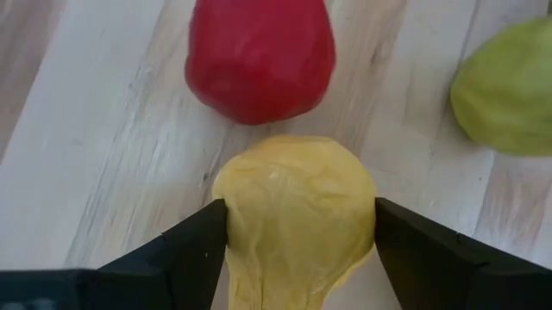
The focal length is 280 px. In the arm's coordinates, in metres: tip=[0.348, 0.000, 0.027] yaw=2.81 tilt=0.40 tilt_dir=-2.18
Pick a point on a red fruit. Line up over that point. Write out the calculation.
Red fruit: at (258, 56)
Spot straight below the gripper: (303, 206)
Gap right in the image ≈ -0.019 m
Gap up in the image ≈ 0.055 m
Image right, in the arm's axes = (cos(yaw), sin(yaw)) = (cos(2.81), sin(2.81)) = (-0.946, 0.326)
Image up, in the arm's axes = (-sin(yaw), cos(yaw)) = (-0.326, -0.946)
Move = gap right × image right + gap up × image up = -0.019 × (-0.946, 0.326) + 0.055 × (-0.326, -0.946) = (0.000, -0.058) m
Goal = tip + move = (0.348, 0.000) + (0.000, -0.058) = (0.348, -0.058) m
Distance to move = √(0.000² + (-0.058)²) = 0.058 m
Already lined up (within 0.02 m)? 0.058 ≥ 0.02, so no
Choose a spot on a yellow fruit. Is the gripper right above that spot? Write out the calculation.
Yellow fruit: at (297, 215)
Spot straight below the gripper: (303, 206)
Gap right in the image ≈ -0.005 m
Gap up in the image ≈ -0.001 m
Image right, in the arm's axes = (cos(yaw), sin(yaw)) = (cos(2.81), sin(2.81)) = (-0.946, 0.326)
Image up, in the arm's axes = (-sin(yaw), cos(yaw)) = (-0.326, -0.946)
Move = gap right × image right + gap up × image up = -0.005 × (-0.946, 0.326) + (-0.001) × (-0.326, -0.946) = (0.005, -0.001) m
Goal = tip + move = (0.348, 0.000) + (0.005, -0.001) = (0.353, -0.001) m
Distance to move = √(0.005² + (-0.001)²) = 0.005 m
Lined up (within 0.02 m)? 0.005 < 0.02, so yes
